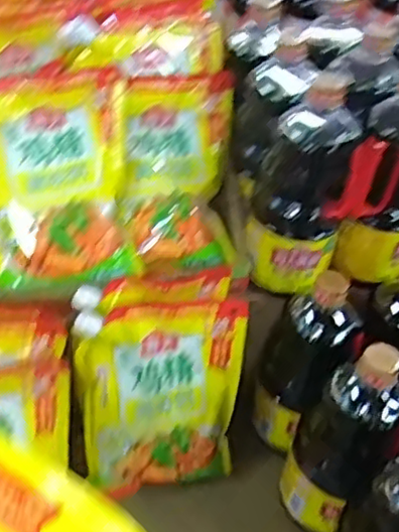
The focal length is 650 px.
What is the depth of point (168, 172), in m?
0.732
